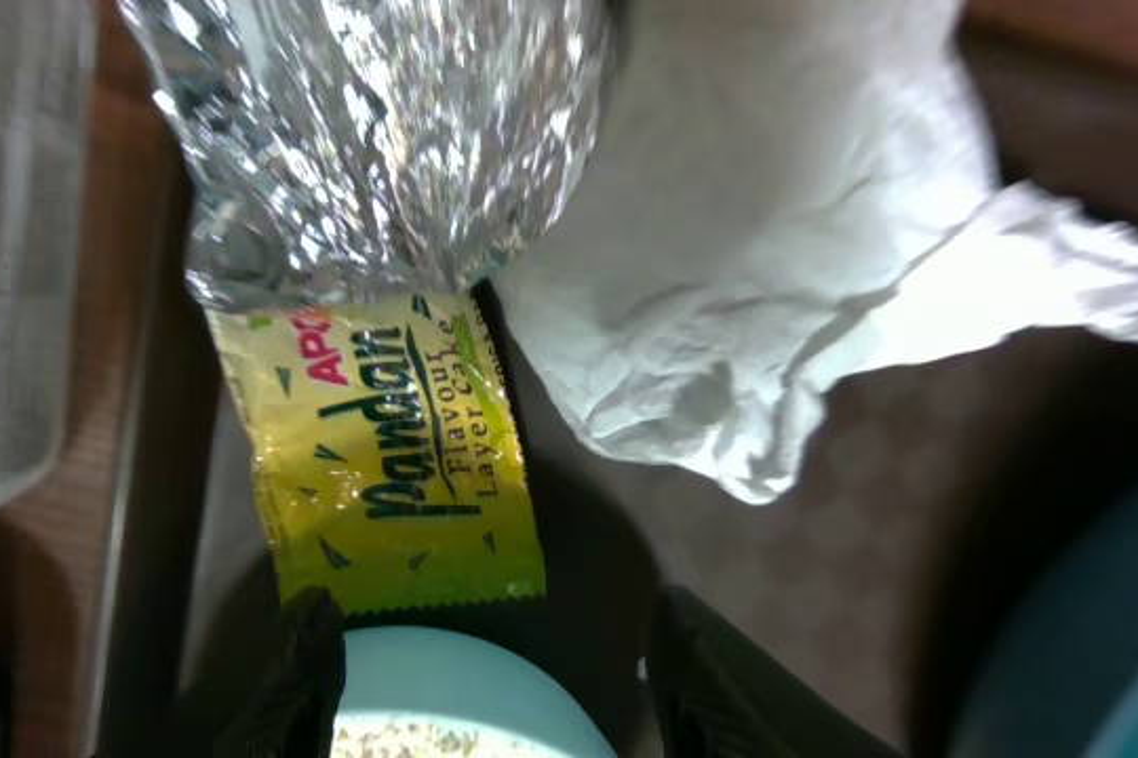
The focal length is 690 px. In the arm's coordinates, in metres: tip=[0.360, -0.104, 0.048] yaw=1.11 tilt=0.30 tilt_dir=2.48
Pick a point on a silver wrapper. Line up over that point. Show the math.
Silver wrapper: at (420, 188)
Spot straight below the gripper: (470, 509)
Error right in the image ≈ -0.010 m
Error up in the image ≈ 0.060 m
Image right, in the arm's axes = (cos(yaw), sin(yaw)) = (cos(1.11), sin(1.11)) = (0.445, 0.896)
Image up, in the arm's axes = (-sin(yaw), cos(yaw)) = (-0.896, 0.445)
Move = error right × image right + error up × image up = -0.010 × (0.445, 0.896) + 0.060 × (-0.896, 0.445) = (-0.058, 0.018) m
Target = tip + move = (0.360, -0.104) + (-0.058, 0.018) = (0.302, -0.086) m
Length of the move = √((-0.058)² + 0.018²) = 0.061 m
Already lined up (within 0.02 m)? 0.061 ≥ 0.02, so no
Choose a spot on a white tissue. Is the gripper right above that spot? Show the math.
White tissue: at (793, 245)
Spot straight below the gripper: (470, 509)
Error right in the image ≈ 0.057 m
Error up in the image ≈ 0.053 m
Image right, in the arm's axes = (cos(yaw), sin(yaw)) = (cos(1.11), sin(1.11)) = (0.445, 0.896)
Image up, in the arm's axes = (-sin(yaw), cos(yaw)) = (-0.896, 0.445)
Move = error right × image right + error up × image up = 0.057 × (0.445, 0.896) + 0.053 × (-0.896, 0.445) = (-0.022, 0.075) m
Target = tip + move = (0.360, -0.104) + (-0.022, 0.075) = (0.338, -0.029) m
Length of the move = √((-0.022)² + 0.075²) = 0.078 m
Lined up (within 0.02 m)? 0.078 ≥ 0.02, so no
